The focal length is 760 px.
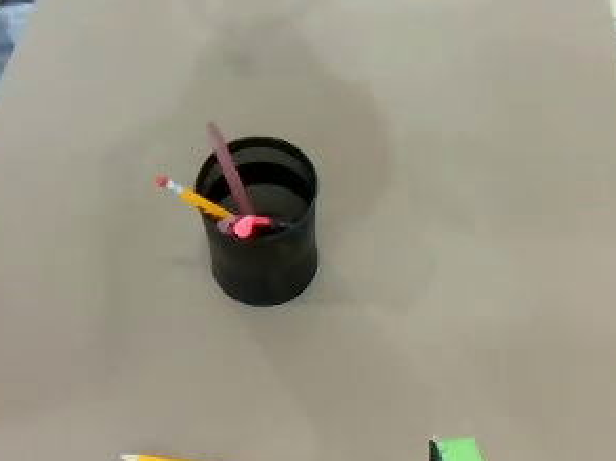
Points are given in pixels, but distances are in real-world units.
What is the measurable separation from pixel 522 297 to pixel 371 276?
11.8 cm

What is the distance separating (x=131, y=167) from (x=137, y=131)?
1.57 inches

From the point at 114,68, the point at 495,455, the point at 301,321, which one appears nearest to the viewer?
the point at 495,455

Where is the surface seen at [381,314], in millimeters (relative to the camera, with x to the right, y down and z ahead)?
(56, 62, 566)

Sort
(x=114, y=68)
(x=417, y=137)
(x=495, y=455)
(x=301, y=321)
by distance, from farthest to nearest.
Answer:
(x=114, y=68)
(x=417, y=137)
(x=301, y=321)
(x=495, y=455)

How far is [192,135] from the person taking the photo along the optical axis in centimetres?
65.5

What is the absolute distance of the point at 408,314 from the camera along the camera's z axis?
22.26 inches

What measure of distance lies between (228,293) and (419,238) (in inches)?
6.13

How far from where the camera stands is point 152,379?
0.54 metres

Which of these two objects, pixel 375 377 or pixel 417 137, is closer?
pixel 375 377

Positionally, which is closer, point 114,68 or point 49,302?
point 49,302

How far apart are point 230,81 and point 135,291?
0.734 ft

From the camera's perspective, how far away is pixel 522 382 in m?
0.54

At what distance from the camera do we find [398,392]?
53.4cm

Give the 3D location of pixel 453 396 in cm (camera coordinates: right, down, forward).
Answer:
(10.5, 11.7, 53.1)

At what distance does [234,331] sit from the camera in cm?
56.0

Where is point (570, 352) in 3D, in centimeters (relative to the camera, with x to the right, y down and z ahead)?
(19.9, 8.9, 54.7)

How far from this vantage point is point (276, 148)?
1.734 ft

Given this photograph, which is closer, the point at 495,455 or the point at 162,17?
the point at 495,455

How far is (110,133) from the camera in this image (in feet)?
2.16

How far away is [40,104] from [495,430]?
19.27 inches

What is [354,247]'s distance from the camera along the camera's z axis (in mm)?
596

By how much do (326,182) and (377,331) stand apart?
0.452 feet
